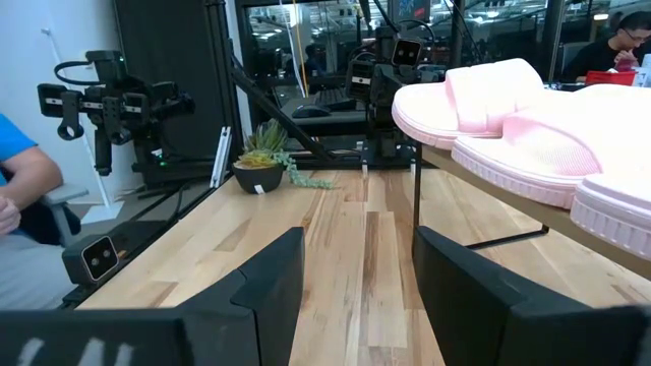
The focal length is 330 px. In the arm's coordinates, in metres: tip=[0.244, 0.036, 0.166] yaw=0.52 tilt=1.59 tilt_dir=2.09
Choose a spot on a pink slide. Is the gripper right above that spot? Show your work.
Pink slide: at (453, 108)
Where the gripper would land: below the image
Gap right in the image ≈ 0.102 m
Gap up in the image ≈ 0.212 m
Image right, in the arm's axes = (cos(yaw), sin(yaw)) = (cos(0.52), sin(0.52)) = (0.868, 0.497)
Image up, in the arm's axes = (-sin(yaw), cos(yaw)) = (-0.497, 0.868)
Move = gap right * image right + gap up * image up = 0.102 * (0.868, 0.497) + 0.212 * (-0.497, 0.868) = (-0.017, 0.235) m
New position = tip + move = (0.244, 0.036) + (-0.017, 0.235) = (0.227, 0.271) m
Distance to move = sqrt((-0.017)^2 + 0.235^2) = 0.236 m
Lined up (within 0.02 m)? 0.236 >= 0.02, so no
